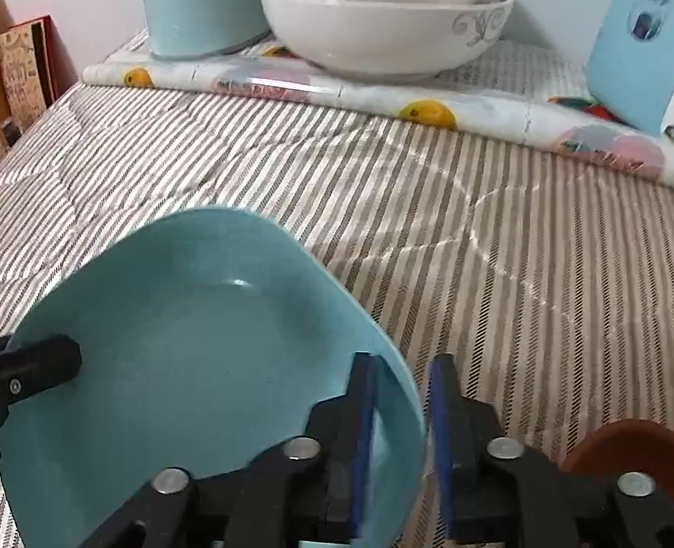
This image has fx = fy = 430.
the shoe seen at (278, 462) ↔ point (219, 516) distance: shoe not visible
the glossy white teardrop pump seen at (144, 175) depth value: no glossy white teardrop pump in this image
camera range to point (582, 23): 318 millimetres
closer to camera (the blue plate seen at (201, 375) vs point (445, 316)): the blue plate seen at (201, 375)
